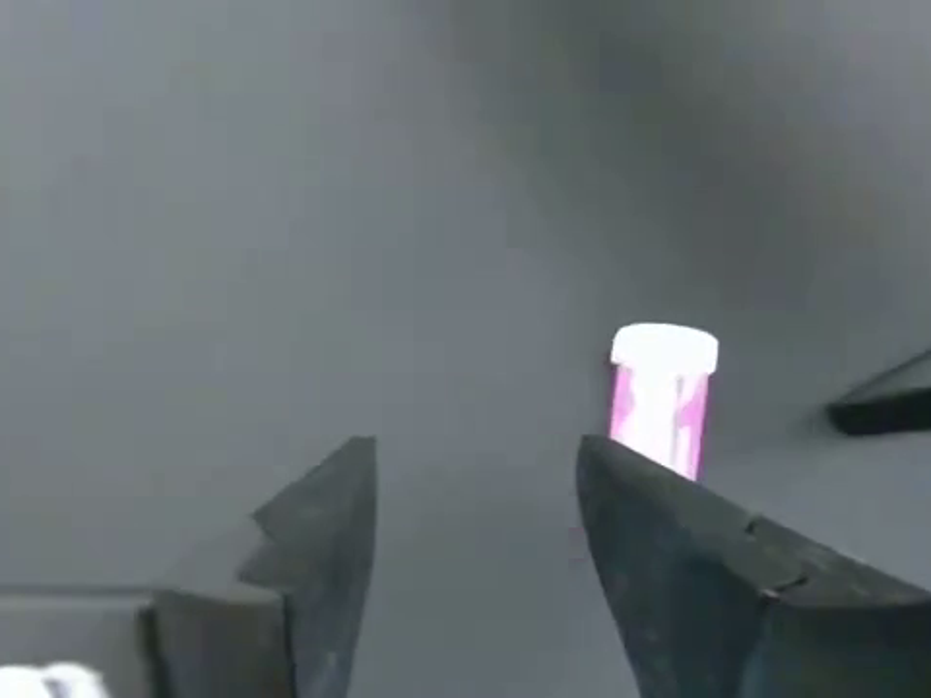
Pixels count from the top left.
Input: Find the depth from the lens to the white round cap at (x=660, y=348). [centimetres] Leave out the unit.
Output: 18.1
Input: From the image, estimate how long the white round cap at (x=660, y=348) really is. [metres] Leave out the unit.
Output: 0.029
